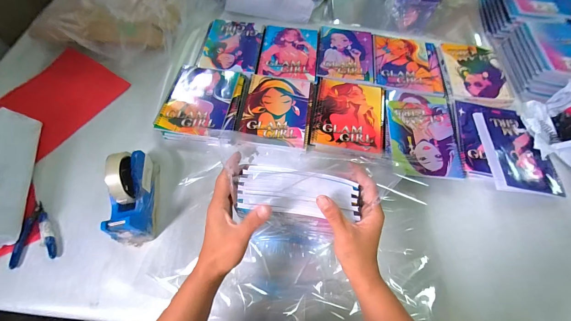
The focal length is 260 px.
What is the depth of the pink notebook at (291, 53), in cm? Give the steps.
Edge pixels: (260, 51), (316, 57)
Real size across the line of sight ≈ 15.2 cm
Apparent size = √((316 - 260)² + (57 - 51)²) = 56 px
Depth = focal length × real size / apparent size = 260 × 15.2 / 56 = 70.6 cm
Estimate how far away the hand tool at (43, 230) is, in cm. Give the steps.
Edge pixels: (40, 202), (10, 269)
Real size across the line of sight ≈ 13.5 cm
Apparent size = √((40 - 10)² + (269 - 202)²) = 73 px
Depth = focal length × real size / apparent size = 260 × 13.5 / 73 = 48.1 cm
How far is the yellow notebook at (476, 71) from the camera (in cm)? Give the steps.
Edge pixels: (439, 45), (512, 104)
Real size across the line of sight ≈ 25.2 cm
Apparent size = √((512 - 439)² + (104 - 45)²) = 94 px
Depth = focal length × real size / apparent size = 260 × 25.2 / 94 = 69.7 cm
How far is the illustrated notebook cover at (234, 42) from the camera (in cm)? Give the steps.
Edge pixels: (203, 42), (260, 49)
Real size across the line of sight ≈ 15.5 cm
Apparent size = √((260 - 203)² + (49 - 42)²) = 57 px
Depth = focal length × real size / apparent size = 260 × 15.5 / 57 = 70.7 cm
